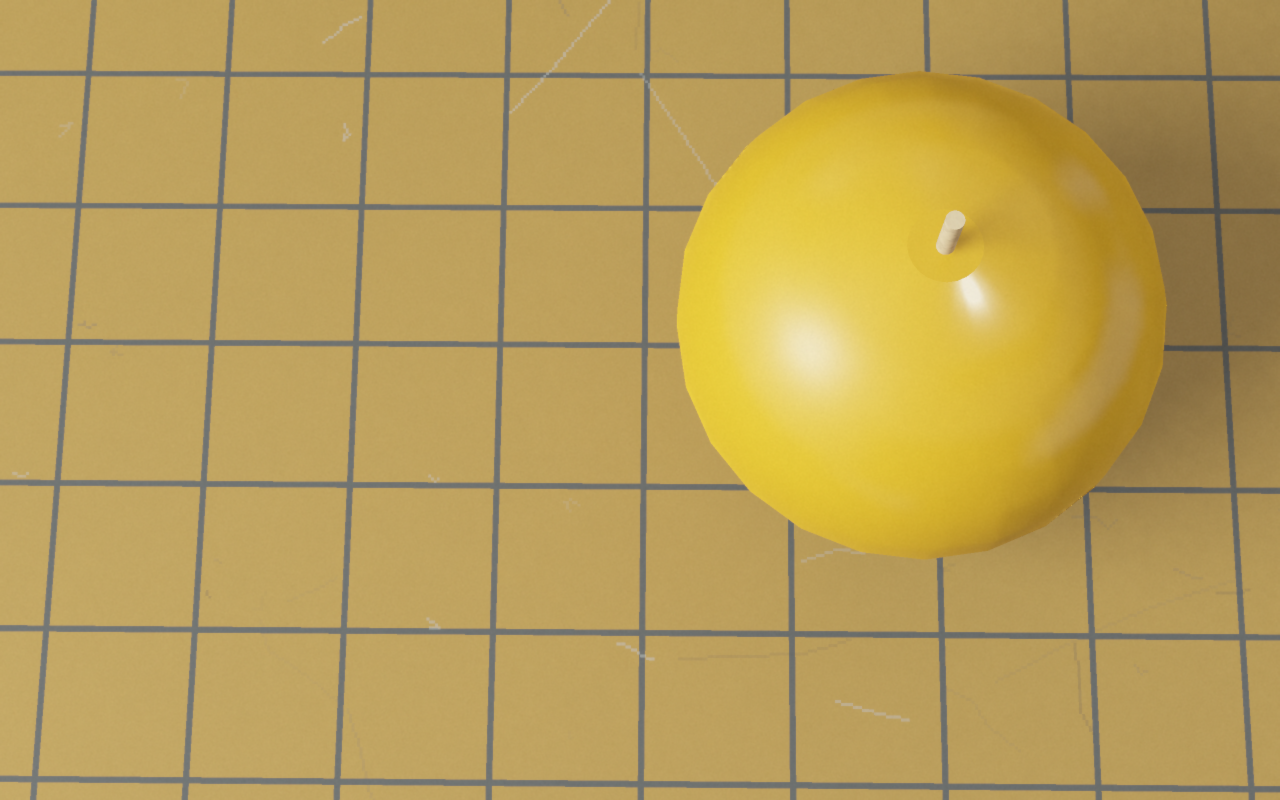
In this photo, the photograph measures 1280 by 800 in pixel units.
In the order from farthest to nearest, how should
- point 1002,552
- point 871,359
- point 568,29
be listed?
point 568,29
point 1002,552
point 871,359

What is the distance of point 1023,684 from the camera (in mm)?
340

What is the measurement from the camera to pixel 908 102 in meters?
0.30

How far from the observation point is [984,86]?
0.31 metres

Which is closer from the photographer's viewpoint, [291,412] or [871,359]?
[871,359]

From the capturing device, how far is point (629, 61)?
0.37 m

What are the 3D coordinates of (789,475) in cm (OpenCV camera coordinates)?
(2.0, 1.0, 30.4)

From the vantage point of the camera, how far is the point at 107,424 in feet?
1.15

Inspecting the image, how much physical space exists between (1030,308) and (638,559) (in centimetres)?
8.4

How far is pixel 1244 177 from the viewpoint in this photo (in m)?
0.36

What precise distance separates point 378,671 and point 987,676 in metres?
0.09

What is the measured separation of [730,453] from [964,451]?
0.04 meters

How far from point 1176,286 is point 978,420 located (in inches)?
3.14

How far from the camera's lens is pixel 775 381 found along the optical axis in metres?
0.30

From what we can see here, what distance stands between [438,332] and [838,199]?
8.6cm

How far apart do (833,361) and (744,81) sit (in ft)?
0.29

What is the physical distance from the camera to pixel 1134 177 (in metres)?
0.36

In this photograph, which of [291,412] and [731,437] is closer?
[731,437]

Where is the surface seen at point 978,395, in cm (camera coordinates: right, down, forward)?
(4.4, -0.1, 29.0)

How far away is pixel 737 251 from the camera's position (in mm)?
302

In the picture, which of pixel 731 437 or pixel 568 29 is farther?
pixel 568 29

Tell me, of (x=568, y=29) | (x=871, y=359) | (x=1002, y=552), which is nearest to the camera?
(x=871, y=359)

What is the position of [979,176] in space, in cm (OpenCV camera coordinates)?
(4.5, -3.0, 29.4)
